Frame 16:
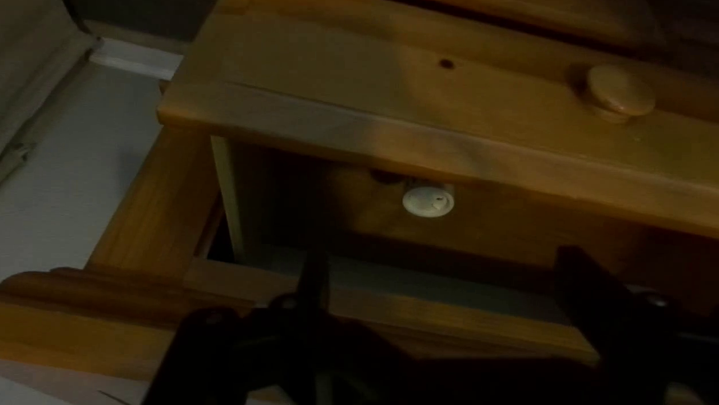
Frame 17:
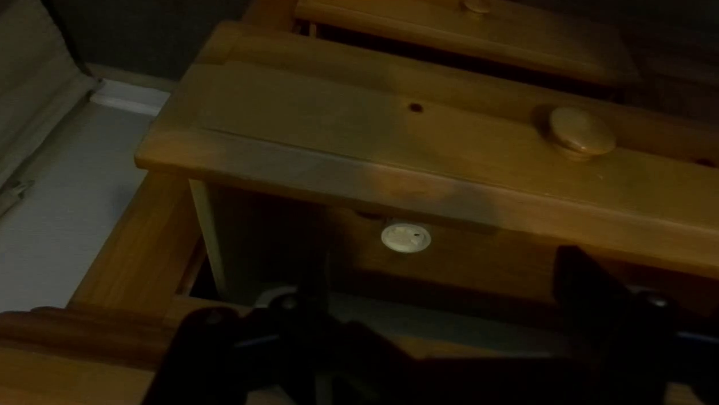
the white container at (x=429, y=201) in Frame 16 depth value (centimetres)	32
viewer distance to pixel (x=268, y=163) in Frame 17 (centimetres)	24
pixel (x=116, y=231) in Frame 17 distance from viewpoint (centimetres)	38
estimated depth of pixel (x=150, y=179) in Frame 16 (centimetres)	39
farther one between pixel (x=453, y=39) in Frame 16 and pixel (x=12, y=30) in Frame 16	pixel (x=12, y=30) in Frame 16
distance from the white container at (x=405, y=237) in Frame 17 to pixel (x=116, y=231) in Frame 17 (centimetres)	26
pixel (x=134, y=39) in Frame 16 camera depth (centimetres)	104
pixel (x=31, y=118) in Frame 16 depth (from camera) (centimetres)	90
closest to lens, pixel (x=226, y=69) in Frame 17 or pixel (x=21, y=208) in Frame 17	pixel (x=226, y=69) in Frame 17
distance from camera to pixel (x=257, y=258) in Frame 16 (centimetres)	42
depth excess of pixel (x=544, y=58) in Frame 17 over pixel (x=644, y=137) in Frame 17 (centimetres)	33
